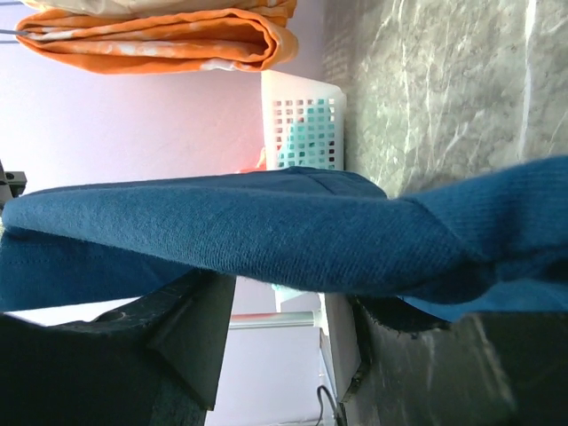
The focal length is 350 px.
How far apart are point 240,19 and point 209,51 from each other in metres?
0.040

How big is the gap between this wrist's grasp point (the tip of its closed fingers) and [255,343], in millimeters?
719

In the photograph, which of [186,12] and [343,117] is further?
[343,117]

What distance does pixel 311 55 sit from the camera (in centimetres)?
58.5

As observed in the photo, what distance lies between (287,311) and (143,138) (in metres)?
0.414

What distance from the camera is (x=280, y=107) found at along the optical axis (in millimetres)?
415

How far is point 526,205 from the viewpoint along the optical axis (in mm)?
76

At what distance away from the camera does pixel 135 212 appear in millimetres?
97

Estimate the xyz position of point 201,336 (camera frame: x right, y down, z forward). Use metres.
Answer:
(-0.024, 0.034, 0.094)

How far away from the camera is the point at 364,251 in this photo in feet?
0.254

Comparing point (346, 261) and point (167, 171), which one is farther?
point (167, 171)

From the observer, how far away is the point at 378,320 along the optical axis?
7.2 centimetres

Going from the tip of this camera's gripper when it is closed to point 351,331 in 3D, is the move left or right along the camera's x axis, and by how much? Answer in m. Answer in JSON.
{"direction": "right", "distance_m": 0.019}

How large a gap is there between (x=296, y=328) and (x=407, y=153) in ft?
2.025

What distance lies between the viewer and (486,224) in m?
0.079

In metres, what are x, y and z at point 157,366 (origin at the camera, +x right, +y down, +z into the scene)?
(-0.025, 0.029, 0.065)

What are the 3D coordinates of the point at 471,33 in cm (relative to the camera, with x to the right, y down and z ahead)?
(9.8, -9.6, 18.7)

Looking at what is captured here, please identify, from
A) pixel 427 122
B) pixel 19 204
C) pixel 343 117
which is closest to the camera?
pixel 19 204

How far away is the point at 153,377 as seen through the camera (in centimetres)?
6.4

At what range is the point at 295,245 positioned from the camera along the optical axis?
0.256ft

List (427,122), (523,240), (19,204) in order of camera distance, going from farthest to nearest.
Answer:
1. (427,122)
2. (19,204)
3. (523,240)

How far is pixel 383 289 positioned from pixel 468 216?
26 millimetres

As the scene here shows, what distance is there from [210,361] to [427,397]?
77 mm

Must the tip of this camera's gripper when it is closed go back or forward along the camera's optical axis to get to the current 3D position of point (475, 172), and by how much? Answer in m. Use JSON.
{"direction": "forward", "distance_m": 0.044}

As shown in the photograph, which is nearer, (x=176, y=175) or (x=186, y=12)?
(x=186, y=12)

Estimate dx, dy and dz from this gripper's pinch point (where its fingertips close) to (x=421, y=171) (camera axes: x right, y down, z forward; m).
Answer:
(0.101, -0.048, 0.108)

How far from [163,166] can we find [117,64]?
34.2 cm
